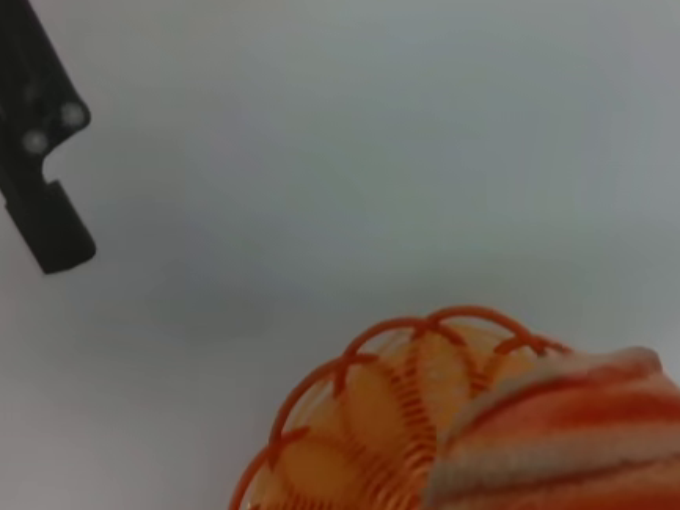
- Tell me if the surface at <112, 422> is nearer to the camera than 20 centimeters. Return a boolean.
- False
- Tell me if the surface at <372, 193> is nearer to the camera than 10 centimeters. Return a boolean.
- False
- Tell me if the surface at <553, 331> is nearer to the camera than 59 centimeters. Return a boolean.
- True
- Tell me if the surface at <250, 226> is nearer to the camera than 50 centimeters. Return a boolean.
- True
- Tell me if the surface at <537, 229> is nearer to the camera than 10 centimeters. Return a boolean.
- False
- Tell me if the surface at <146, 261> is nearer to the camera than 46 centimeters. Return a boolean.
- True
